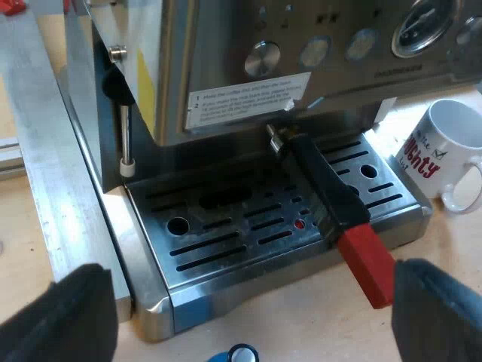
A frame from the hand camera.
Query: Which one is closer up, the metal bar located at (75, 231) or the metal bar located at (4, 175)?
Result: The metal bar located at (75, 231)
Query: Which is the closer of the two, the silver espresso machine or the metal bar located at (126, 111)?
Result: The silver espresso machine
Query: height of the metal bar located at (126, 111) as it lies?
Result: 0.159 m
